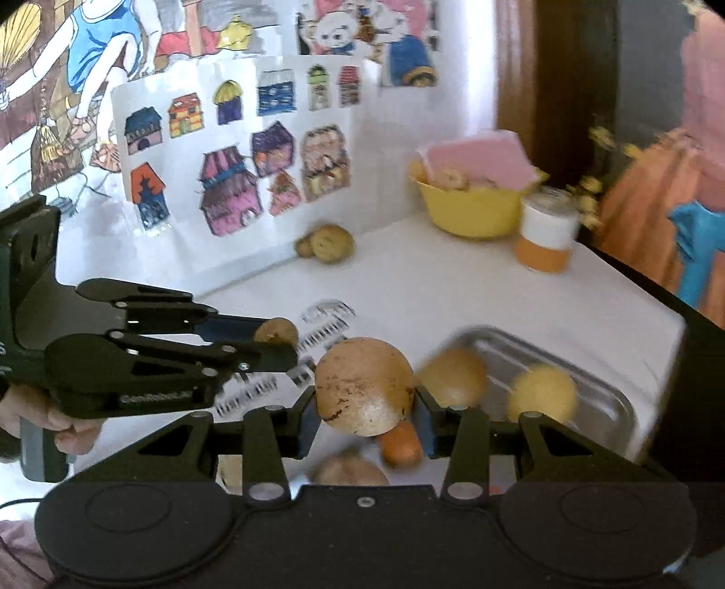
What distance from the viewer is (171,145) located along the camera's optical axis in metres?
0.306

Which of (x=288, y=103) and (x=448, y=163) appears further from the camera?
(x=448, y=163)

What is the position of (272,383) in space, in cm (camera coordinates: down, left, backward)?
(7.0, 9.1, -31.7)

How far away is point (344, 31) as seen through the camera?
1.142 ft

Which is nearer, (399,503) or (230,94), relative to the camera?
(399,503)

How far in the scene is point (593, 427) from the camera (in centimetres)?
24.0

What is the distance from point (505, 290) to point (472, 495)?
39.6 cm

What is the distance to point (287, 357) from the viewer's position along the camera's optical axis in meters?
0.199

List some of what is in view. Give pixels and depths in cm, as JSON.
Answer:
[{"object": "counter", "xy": [453, 290], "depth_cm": 41.8}, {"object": "yellow bowl", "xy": [471, 213], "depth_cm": 45.4}, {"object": "tray", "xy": [607, 394], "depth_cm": 25.1}, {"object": "larger round fruit", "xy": [362, 385], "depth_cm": 12.3}]

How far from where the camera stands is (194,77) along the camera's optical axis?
0.276 metres

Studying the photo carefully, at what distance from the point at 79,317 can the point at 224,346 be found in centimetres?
9.1

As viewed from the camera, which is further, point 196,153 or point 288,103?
point 288,103

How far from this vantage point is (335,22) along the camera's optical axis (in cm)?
33.2

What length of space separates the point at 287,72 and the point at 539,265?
1.392 ft

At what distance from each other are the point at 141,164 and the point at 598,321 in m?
0.578

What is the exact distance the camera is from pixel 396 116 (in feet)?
1.566

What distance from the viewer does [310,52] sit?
1.122ft

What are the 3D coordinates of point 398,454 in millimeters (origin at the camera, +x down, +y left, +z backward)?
(106, -25, -236)
